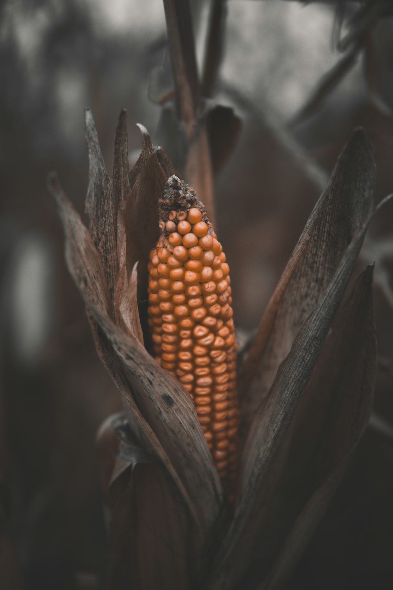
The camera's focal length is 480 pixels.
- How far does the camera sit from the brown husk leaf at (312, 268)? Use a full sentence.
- The camera is separated from the brown husk leaf at (312, 268) by 10.4 inches.
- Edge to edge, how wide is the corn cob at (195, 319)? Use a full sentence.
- The corn cob at (195, 319) is approximately 1.7 inches in width.
